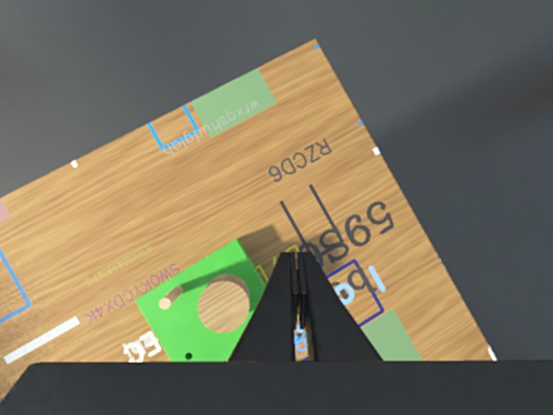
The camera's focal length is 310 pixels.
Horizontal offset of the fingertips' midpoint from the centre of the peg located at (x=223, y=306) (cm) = 6.0
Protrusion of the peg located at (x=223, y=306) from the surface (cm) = 3.0
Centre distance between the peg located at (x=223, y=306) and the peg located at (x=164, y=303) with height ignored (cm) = 4.1
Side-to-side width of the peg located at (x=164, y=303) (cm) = 0.8
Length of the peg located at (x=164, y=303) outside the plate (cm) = 4.0
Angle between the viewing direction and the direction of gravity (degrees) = 5
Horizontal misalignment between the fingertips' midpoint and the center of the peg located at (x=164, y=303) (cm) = 8.8
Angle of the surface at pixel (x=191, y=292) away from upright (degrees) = 90
